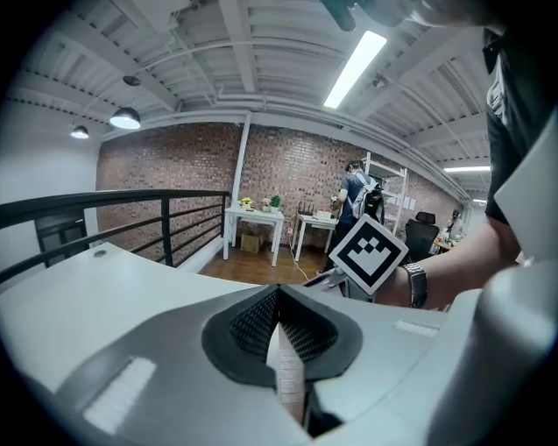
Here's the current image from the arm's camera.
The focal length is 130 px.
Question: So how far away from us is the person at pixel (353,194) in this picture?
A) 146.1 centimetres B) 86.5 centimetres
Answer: A

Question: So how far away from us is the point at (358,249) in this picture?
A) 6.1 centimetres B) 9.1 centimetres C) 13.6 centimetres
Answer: C

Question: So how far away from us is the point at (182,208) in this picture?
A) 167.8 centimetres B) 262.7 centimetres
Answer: B

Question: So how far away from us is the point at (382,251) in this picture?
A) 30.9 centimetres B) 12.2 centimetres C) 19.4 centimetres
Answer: B

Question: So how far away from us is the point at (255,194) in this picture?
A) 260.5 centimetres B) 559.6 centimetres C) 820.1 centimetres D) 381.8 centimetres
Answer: A

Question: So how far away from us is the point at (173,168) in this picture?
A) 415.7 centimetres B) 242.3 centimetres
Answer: B

